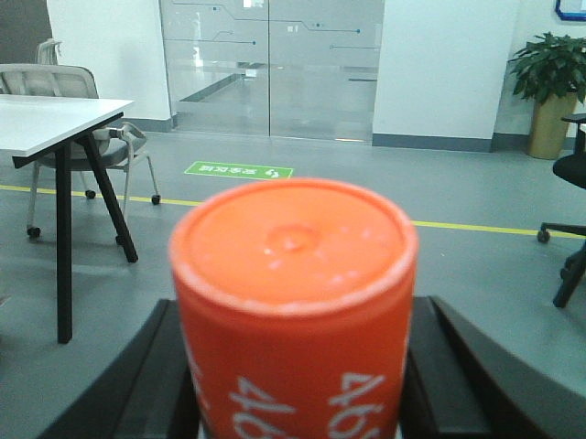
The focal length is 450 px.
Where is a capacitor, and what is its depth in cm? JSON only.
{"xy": [293, 274], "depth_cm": 7.4}
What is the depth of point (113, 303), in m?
1.84
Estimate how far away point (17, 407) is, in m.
1.36
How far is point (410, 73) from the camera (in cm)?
374.8
